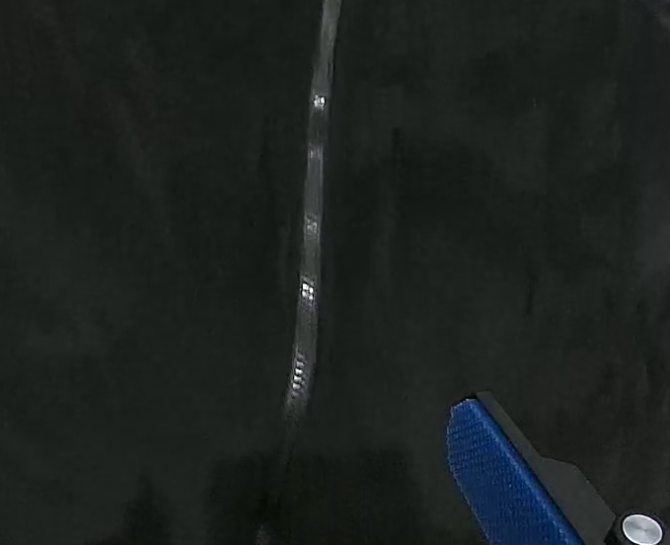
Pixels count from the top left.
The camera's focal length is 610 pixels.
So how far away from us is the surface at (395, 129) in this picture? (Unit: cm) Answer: Roughly 33.2 cm from the viewpoint.
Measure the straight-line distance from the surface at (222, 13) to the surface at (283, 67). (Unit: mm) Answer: It comes to 54 mm.
